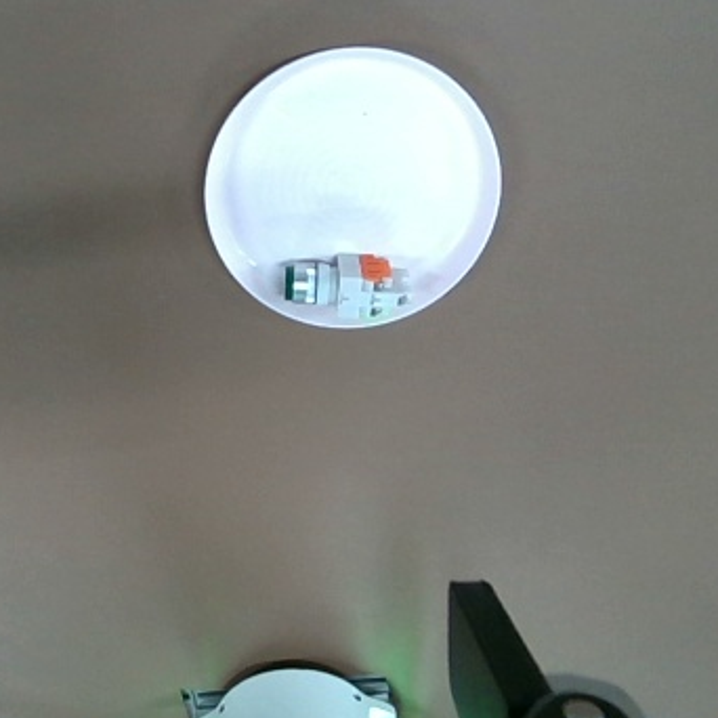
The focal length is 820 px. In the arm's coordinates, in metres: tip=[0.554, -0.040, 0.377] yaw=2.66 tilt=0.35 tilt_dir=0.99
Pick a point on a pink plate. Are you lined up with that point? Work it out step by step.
Pink plate: pixel (362, 143)
Spot straight below the gripper: (260, 126)
Error right in the image ≈ 0.063 m
Error up in the image ≈ -0.012 m
Image right, in the arm's axes = (cos(yaw), sin(yaw)) = (cos(2.66), sin(2.66)) = (-0.886, 0.463)
Image up, in the arm's axes = (-sin(yaw), cos(yaw)) = (-0.463, -0.886)
Move = error right × image right + error up × image up = 0.063 × (-0.886, 0.463) + (-0.012) × (-0.463, -0.886) = (-0.050, 0.040) m
New position = tip + move = (0.554, -0.040) + (-0.050, 0.040) = (0.504, 0.000) m
Distance to move = √((-0.050)² + 0.040²) = 0.064 m
Lined up (within 0.02 m)? 0.064 ≥ 0.02, so no
